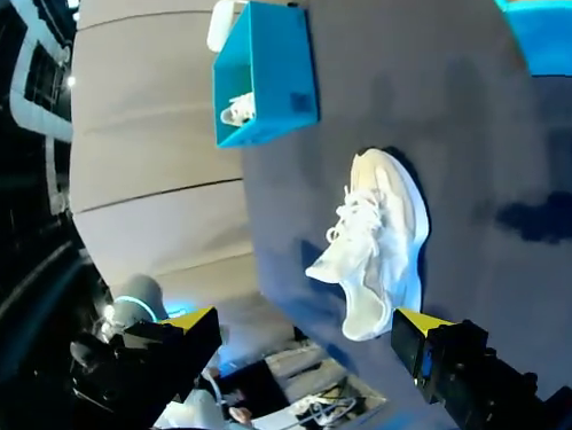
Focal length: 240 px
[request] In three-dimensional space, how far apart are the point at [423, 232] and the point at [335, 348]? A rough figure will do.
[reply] 0.47 m
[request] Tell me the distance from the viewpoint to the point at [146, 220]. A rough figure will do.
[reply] 1.58 m
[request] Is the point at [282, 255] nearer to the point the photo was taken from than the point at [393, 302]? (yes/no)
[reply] No
